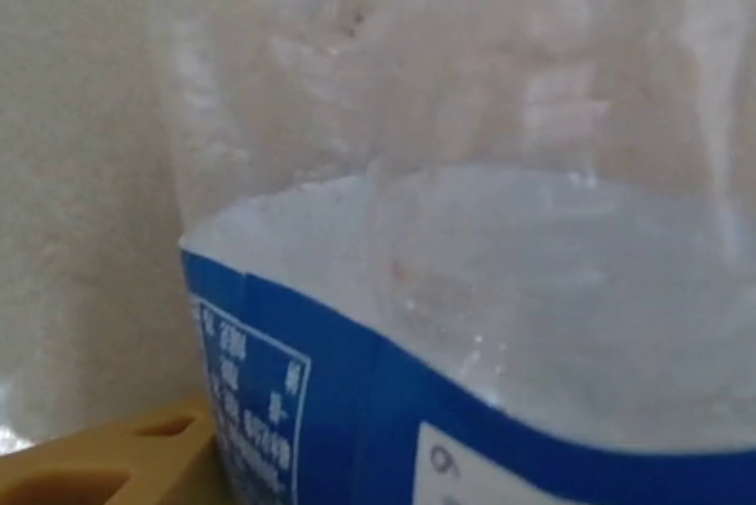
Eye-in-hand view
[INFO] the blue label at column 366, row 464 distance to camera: 2in
